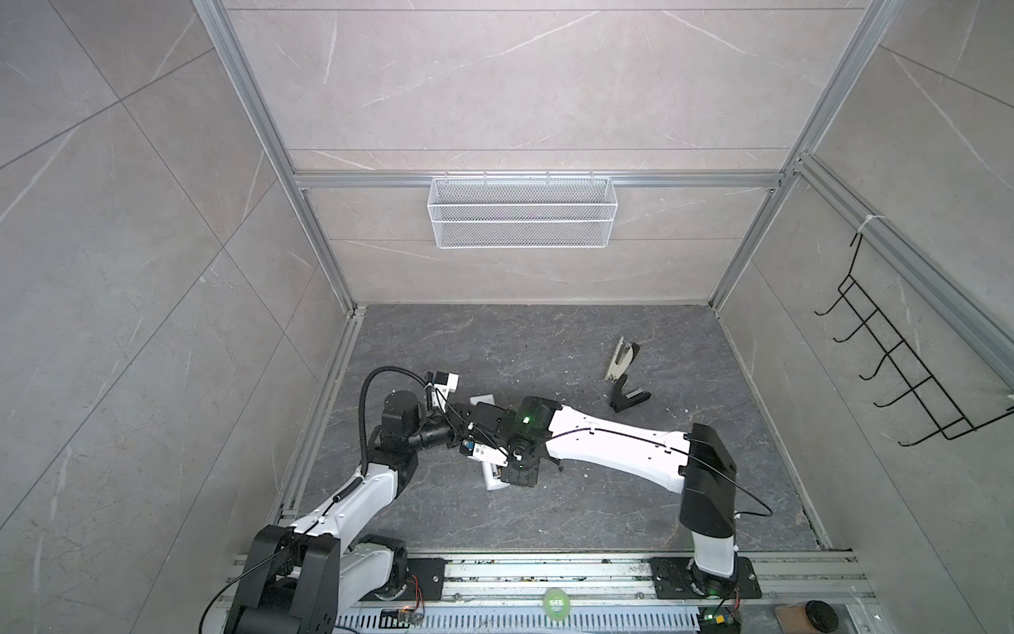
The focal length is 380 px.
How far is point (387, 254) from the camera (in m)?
1.12
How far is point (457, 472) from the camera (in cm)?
89.1
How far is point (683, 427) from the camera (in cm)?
96.6
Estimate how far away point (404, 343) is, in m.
1.14
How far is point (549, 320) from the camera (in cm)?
118.9
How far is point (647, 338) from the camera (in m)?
1.15
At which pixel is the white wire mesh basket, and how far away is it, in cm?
(454, 224), 100.3 cm
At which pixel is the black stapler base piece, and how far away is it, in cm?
(619, 401), 98.7 cm
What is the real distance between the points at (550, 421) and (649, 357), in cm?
65.9
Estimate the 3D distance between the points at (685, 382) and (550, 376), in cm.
36.4
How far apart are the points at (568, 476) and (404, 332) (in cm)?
63.0
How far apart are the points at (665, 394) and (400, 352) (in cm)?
74.2
